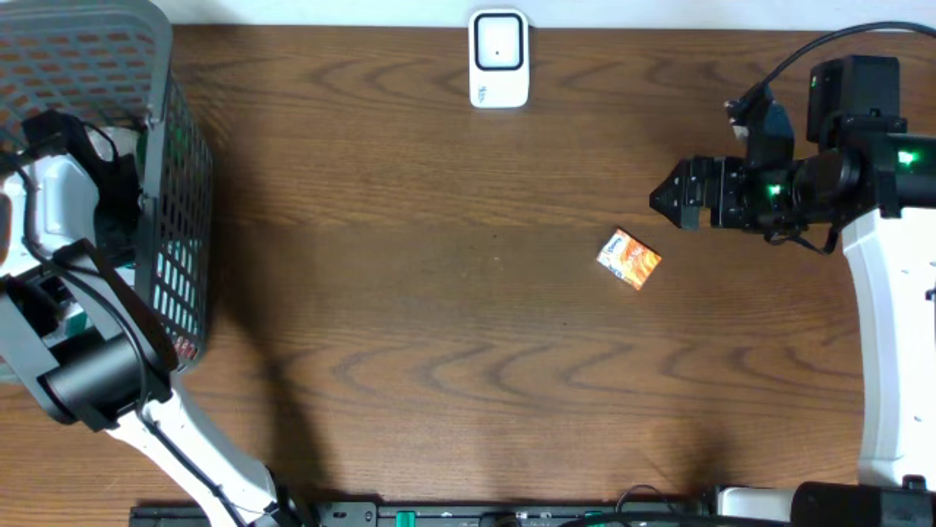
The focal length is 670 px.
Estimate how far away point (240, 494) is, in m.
0.642
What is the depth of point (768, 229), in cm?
62.5
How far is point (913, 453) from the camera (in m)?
0.398
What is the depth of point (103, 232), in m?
0.768
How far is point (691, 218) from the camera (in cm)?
62.5
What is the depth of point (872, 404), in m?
0.443
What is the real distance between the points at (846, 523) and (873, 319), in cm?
13.4
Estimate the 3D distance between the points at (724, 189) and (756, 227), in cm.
5.1
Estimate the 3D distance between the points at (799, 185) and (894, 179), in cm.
11.0
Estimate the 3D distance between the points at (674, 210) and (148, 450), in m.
0.527
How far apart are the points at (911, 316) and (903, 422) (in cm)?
6.6
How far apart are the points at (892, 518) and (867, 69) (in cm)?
32.4
